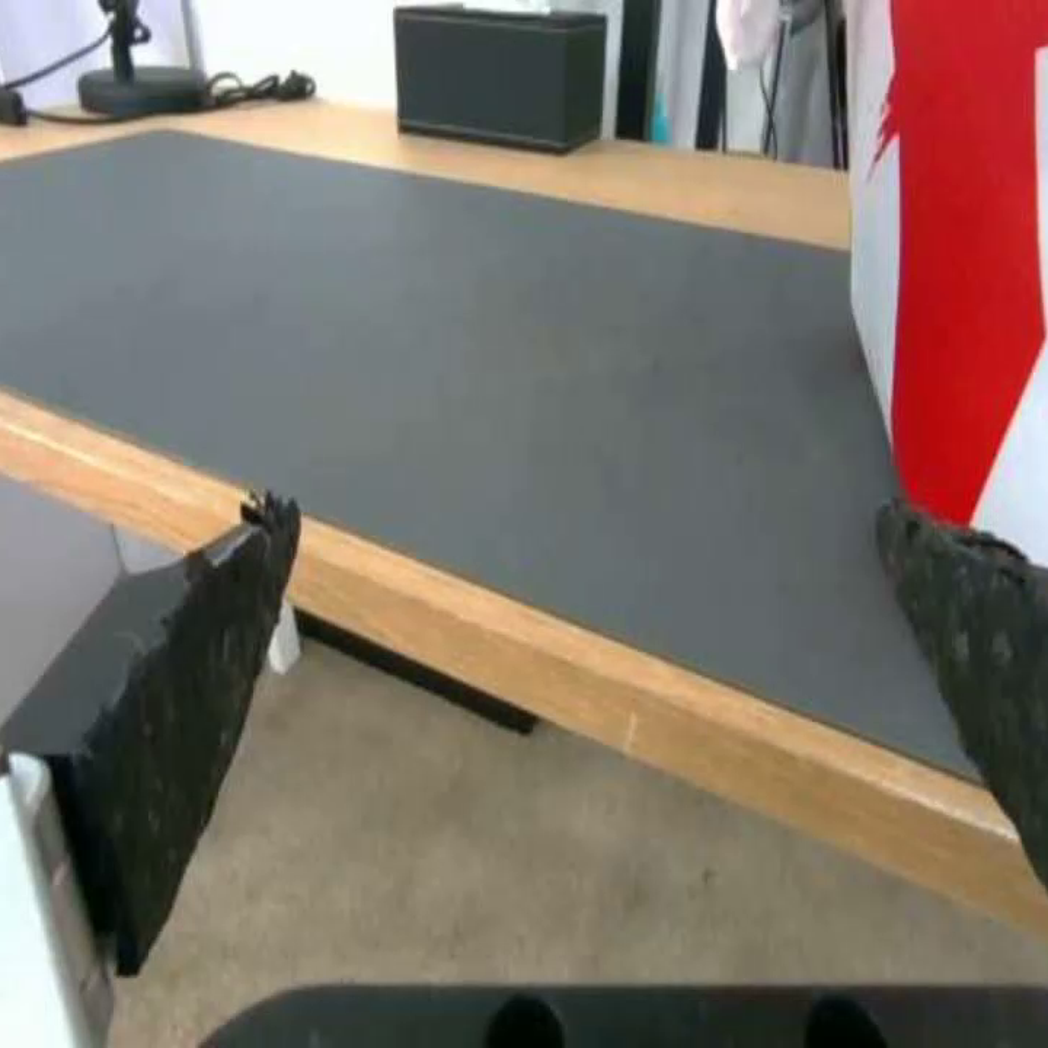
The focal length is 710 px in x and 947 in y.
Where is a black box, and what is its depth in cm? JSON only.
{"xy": [499, 76], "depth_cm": 73.4}
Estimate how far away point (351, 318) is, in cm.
42.9
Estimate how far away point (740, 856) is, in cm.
114.0
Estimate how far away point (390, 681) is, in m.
1.380
